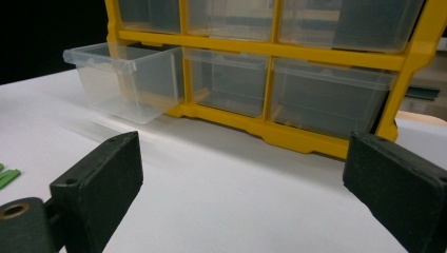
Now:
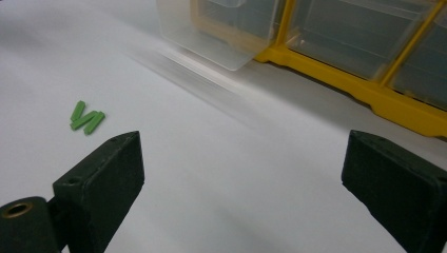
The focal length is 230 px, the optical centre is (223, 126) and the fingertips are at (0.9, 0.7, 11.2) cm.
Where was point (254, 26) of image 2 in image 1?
[160, 89]
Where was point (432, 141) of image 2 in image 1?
[309, 157]
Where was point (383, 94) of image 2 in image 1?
[267, 126]
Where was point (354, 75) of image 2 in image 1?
[244, 115]
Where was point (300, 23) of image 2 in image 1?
[208, 85]
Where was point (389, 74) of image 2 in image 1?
[264, 110]
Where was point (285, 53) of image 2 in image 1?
[192, 107]
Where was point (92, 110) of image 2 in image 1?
[7, 170]
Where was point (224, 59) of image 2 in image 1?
[135, 115]
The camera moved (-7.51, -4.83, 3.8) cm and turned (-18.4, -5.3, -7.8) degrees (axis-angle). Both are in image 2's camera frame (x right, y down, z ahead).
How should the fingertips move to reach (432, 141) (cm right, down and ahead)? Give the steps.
In image 1: (309, 157)
Lens distortion: small
Without the rotation = (309, 157) rotated by (18.4, 5.3, 7.8) degrees = (334, 96)
Disparity in x = 334 - 432 = -98 px
Pixels from centre = 334 - 223 = 111 px
Depth = (focal length * move right - pixels from centre * move ahead) / disparity = (230 * (-7.51) - 111 * 3.8) / (-98) = (-1727.3 - 421.8) / (-98) = -2149.1 / (-98) = 21.9 cm
Right of the camera ~ 20.2 cm
Down from the camera ~ 1.5 cm
From the fingertips = (right, down, depth) - fingertips = (20.2, 1.5, 21.9) - (0.9, 0.7, 11.2) = (19.3, 0.8, 10.7) cm
If I closed now, would that point be between the fingertips? no
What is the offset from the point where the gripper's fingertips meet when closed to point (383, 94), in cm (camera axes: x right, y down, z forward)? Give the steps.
In image 1: (267, 126)
Lens distortion: small
Without the rotation = (267, 126) rotated by (18.4, 5.3, 7.8) degrees = (297, 57)
Disparity in x = 297 - 383 = -86 px
Pixels from centre = 297 - 223 = 74 px
Depth = (focal length * move right - pixels from centre * move ahead) / disparity = (230 * (-7.51) - 74 * 3.8) / (-86) = (-1727.3 - 281.2) / (-86) = -2008.5 / (-86) = 23.4 cm
Right of the camera ~ 16.5 cm
Down from the camera ~ -3.3 cm
From the fingertips = (right, down, depth) - fingertips = (16.5, -3.3, 23.4) - (0.9, 0.7, 11.2) = (15.6, -4.0, 12.2) cm
If I closed now, would that point be between the fingertips? no
